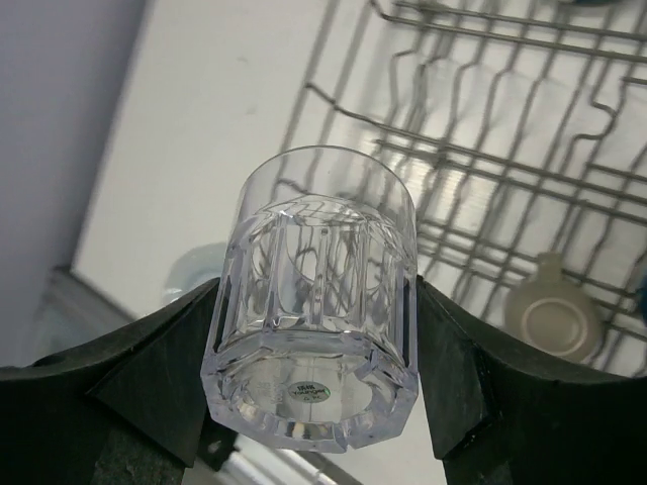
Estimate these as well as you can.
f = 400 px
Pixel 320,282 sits 11.1 cm from the camera.
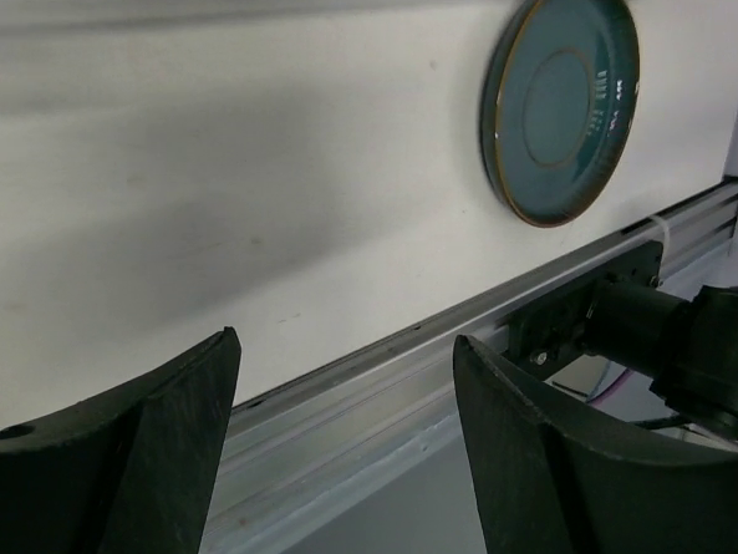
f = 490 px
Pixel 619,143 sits 33.1 cm from the camera.
